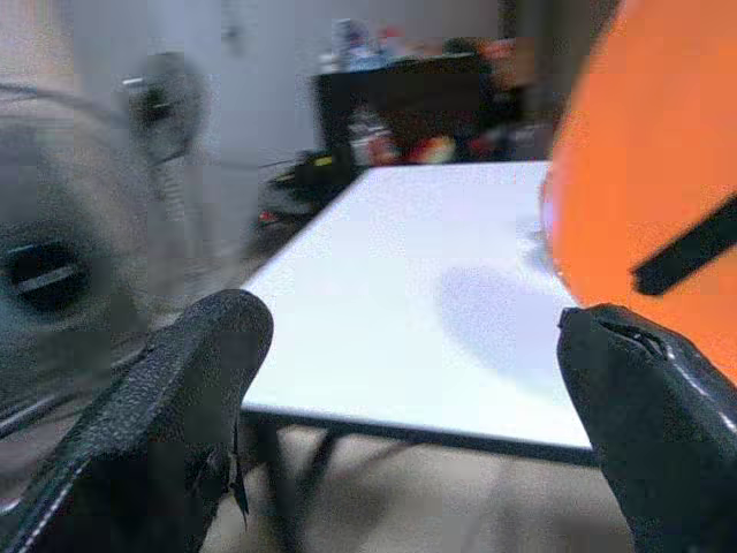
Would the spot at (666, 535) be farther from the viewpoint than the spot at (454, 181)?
No.
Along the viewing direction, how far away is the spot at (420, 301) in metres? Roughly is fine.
0.46 metres.
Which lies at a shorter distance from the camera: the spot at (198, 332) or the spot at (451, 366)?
The spot at (198, 332).
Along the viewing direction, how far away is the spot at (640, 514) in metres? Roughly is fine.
0.07 metres.
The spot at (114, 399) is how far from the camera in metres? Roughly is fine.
0.06 metres.
